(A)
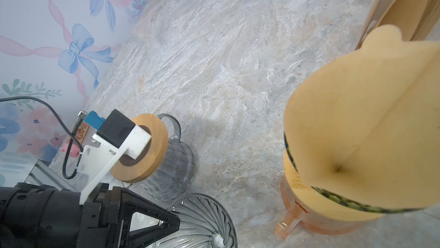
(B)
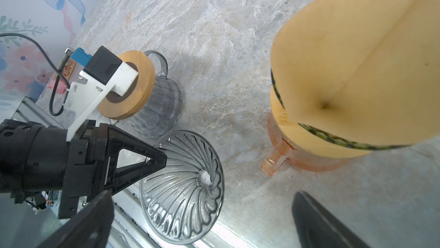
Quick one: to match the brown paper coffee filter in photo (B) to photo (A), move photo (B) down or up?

down

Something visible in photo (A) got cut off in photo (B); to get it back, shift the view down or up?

up

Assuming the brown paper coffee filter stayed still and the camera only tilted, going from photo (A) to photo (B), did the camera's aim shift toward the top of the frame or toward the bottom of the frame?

toward the bottom of the frame

